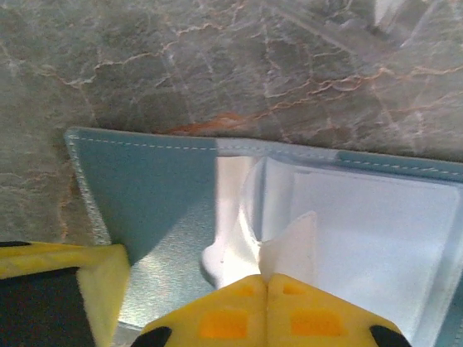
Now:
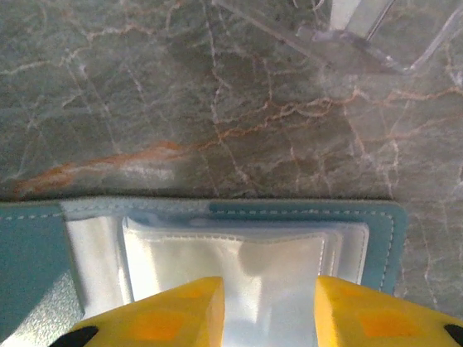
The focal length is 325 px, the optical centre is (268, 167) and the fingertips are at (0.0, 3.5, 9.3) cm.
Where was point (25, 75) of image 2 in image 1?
[132, 64]
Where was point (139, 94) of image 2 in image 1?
[210, 76]
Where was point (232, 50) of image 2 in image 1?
[281, 39]
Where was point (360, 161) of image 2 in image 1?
[388, 129]
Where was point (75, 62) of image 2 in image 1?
[167, 53]
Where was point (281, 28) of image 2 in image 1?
[317, 24]
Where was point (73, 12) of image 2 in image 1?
[168, 16]
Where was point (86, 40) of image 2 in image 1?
[175, 36]
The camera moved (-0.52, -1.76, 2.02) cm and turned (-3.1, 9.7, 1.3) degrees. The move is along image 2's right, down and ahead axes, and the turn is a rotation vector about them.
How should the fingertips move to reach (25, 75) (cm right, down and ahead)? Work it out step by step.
Same point in image 1: (132, 64)
Lens distortion: small
Without the rotation = (132, 64) rotated by (3.1, -9.7, -1.3) degrees = (55, 38)
Disparity in y = 38 - 75 = -37 px
Pixels from centre = 38 - 167 = -129 px
Depth = (focal length * move down - pixels from centre * move ahead) / disparity = (325 * (-1.76) - (-129) * 2.02) / (-37) = (-572 - (-260.58)) / (-37) = -311.42 / (-37) = 8.4 cm
Right of the camera = (x - centre x) * depth / focal length = (25 - 268) * 8.4 / 325 = -6.3 cm
Down from the camera = (y - centre y) * depth / focal length = (75 - 167) * 8.4 / 325 = -2.4 cm
Offset = (right, down, depth) - fingertips = (-6.3, -2.4, 8.4) - (0.0, 3.5, 9.3) = (-6.3, -5.9, -0.9) cm
Between the fingers? no
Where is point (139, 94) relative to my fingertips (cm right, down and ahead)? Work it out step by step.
Same point in image 1: (210, 76)
Lens distortion: small
Without the rotation = (210, 76) rotated by (3.1, -9.7, -1.3) degrees = (147, 54)
Disparity in y = 54 - 94 = -40 px
Pixels from centre = 54 - 167 = -113 px
Depth = (focal length * move down - pixels from centre * move ahead) / disparity = (325 * (-1.76) - (-113) * 2.02) / (-40) = (-572 - (-228.26)) / (-40) = -343.74 / (-40) = 8.6 cm
Right of the camera = (x - centre x) * depth / focal length = (139 - 268) * 8.6 / 325 = -3.4 cm
Down from the camera = (y - centre y) * depth / focal length = (94 - 167) * 8.6 / 325 = -1.9 cm
Offset = (right, down, depth) - fingertips = (-3.4, -1.9, 8.6) - (0.0, 3.5, 9.3) = (-3.4, -5.4, -0.7) cm
Between the fingers? no
